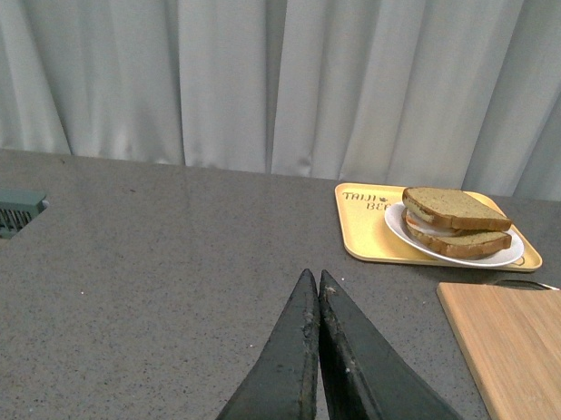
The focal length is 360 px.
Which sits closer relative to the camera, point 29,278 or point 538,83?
point 29,278

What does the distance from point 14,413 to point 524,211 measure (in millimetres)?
838

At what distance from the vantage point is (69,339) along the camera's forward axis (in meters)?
0.391

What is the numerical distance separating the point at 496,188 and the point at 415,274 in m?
0.361

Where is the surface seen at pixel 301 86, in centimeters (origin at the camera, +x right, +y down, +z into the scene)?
(3.9, -22.3, 65.9)

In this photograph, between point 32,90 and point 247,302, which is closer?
point 247,302

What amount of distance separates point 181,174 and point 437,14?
1.775 ft

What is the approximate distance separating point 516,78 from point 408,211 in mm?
330

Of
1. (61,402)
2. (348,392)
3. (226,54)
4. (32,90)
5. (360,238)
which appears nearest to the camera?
(348,392)

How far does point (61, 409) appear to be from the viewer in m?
0.326

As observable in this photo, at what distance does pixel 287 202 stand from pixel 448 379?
390 mm

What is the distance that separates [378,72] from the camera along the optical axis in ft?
2.034

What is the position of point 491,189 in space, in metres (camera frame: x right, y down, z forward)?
(0.438, -0.043, 0.752)

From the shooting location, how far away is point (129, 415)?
1.067ft

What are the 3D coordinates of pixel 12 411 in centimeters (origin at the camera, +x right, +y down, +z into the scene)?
(-24.5, 18.4, 32.3)

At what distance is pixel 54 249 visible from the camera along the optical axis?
52.1cm

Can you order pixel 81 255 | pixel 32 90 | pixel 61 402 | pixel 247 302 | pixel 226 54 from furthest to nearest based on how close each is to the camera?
pixel 32 90 → pixel 226 54 → pixel 81 255 → pixel 247 302 → pixel 61 402

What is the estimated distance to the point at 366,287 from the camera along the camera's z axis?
49.5cm

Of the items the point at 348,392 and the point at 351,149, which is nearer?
the point at 348,392

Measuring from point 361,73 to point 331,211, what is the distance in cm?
24.9

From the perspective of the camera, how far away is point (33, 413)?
12.67 inches

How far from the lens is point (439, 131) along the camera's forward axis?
0.691 metres

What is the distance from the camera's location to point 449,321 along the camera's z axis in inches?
17.54
